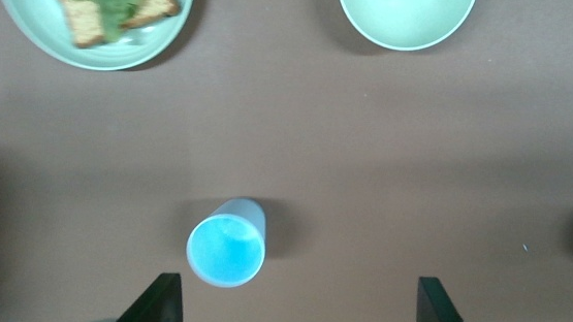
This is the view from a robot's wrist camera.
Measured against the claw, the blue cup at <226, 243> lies left.
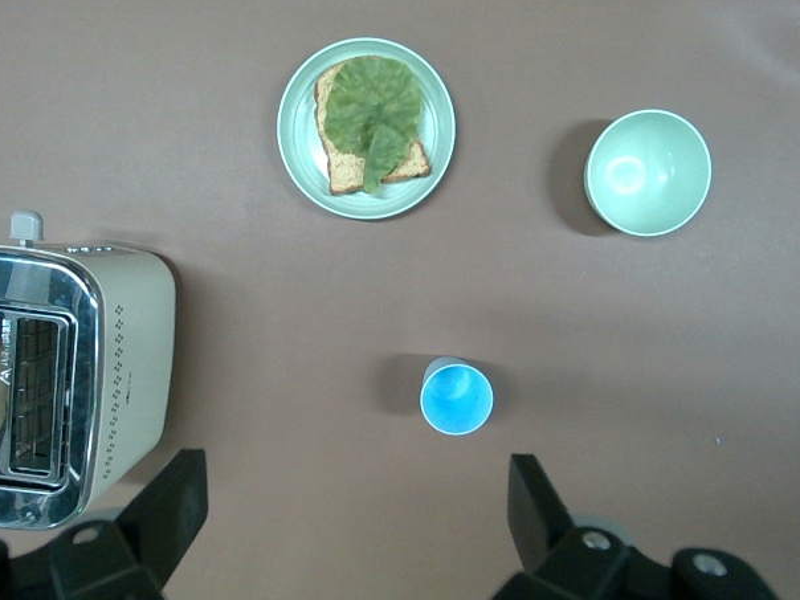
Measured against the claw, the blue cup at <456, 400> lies right.
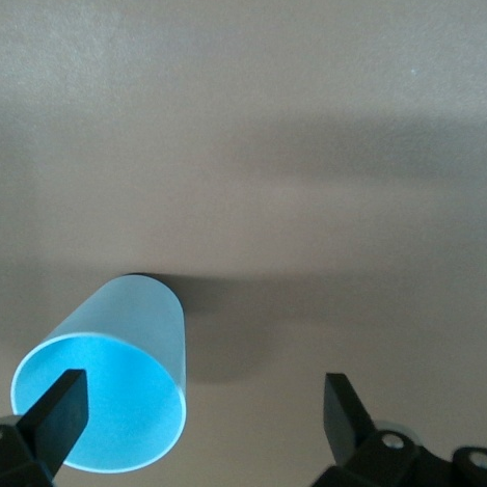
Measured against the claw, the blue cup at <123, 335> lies left.
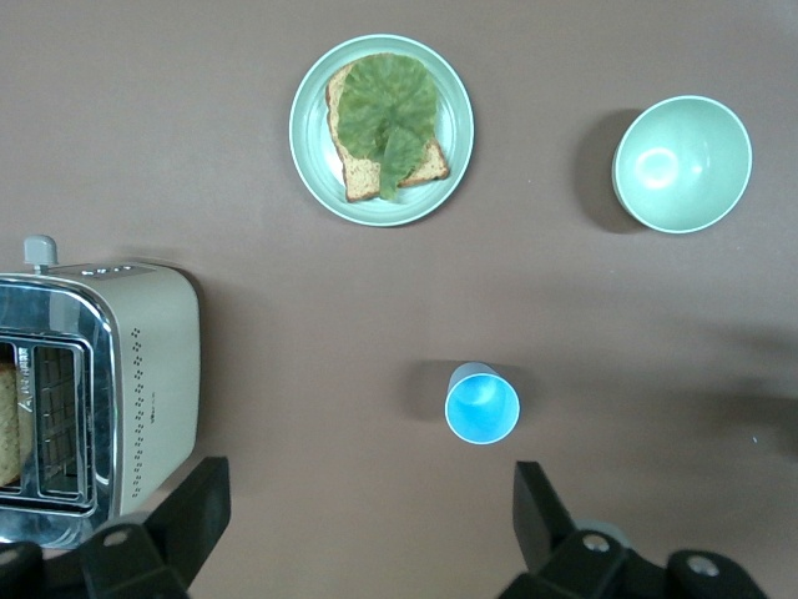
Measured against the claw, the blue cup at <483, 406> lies right.
